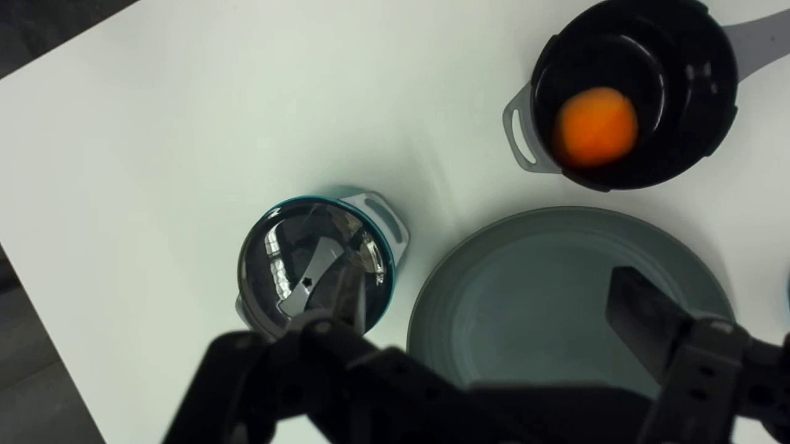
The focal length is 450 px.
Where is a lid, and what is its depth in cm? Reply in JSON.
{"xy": [313, 239], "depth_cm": 32.3}
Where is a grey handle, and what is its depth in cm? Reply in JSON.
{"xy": [544, 165], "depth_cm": 30.0}
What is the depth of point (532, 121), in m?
0.273
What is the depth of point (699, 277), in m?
0.341
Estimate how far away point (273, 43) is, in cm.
38.1
